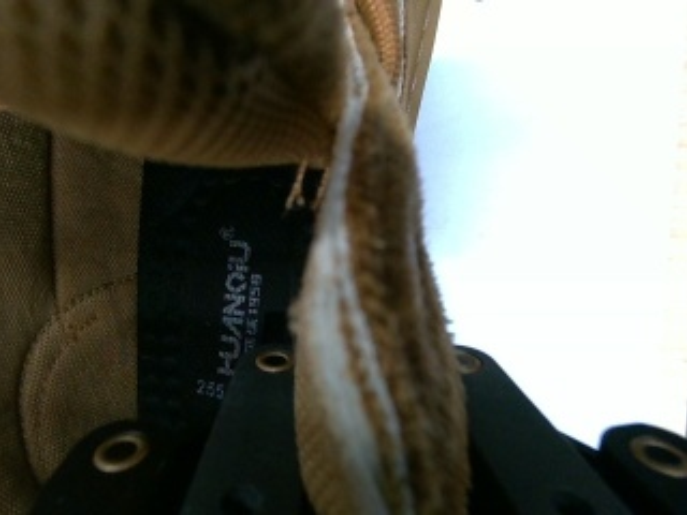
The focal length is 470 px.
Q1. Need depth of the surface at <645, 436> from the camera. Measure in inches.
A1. Somewhere near 3 in.

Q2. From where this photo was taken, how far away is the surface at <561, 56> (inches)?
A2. Approximately 14 in.

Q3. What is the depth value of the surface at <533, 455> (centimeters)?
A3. The camera is 6 cm from the surface at <533, 455>.

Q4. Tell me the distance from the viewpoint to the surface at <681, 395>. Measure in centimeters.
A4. Maybe 38 cm.

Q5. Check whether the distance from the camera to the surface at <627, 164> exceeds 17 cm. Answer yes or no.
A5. yes

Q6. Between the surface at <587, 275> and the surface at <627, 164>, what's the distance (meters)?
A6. Approximately 0.09 m.

